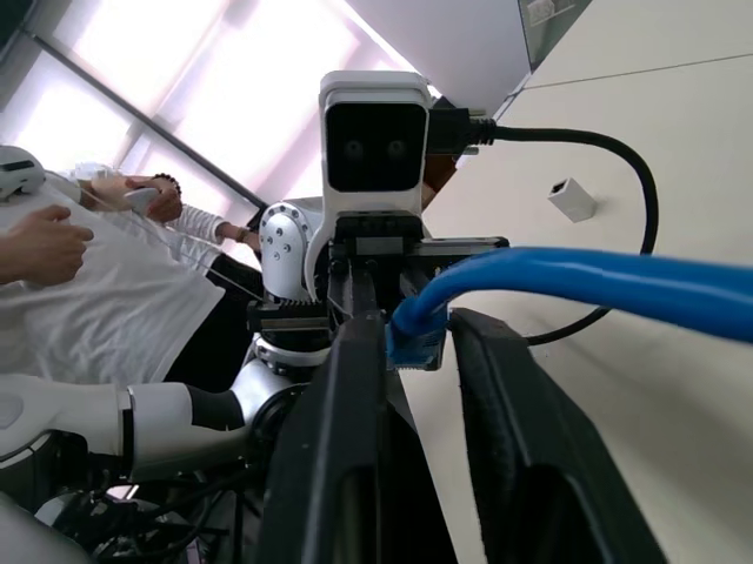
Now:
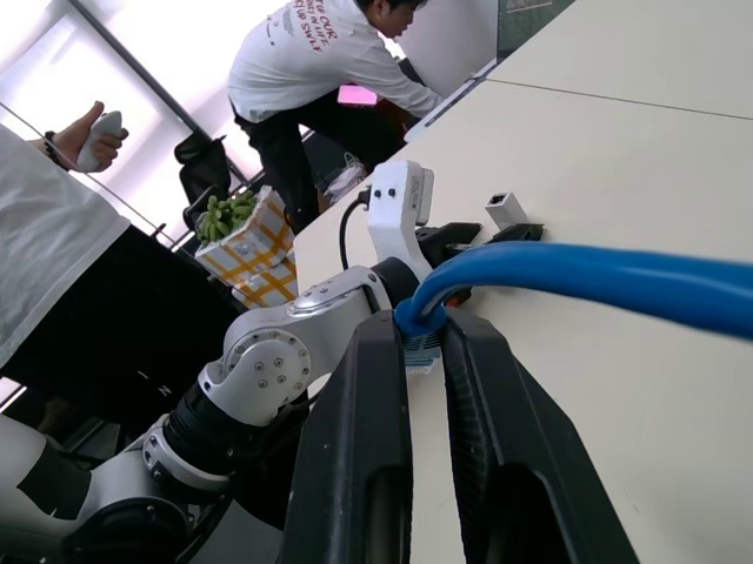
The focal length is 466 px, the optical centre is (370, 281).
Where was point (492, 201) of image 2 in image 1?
[553, 191]
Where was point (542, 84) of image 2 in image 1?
[578, 76]
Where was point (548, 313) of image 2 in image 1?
hidden
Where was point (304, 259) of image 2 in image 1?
hidden
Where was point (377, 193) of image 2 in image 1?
moved
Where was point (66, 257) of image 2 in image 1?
[173, 332]
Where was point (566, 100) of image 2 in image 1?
[604, 84]
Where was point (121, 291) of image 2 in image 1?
[223, 355]
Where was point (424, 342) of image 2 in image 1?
on the gripper
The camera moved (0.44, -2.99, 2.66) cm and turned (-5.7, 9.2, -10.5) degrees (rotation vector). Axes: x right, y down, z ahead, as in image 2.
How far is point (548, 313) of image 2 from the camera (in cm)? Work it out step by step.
In image 1: hidden, so can't triangulate
Depth by eye ≈ 30.5 cm
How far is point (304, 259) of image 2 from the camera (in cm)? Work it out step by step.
In image 1: hidden, so can't triangulate
Depth by eye ≈ 71.6 cm
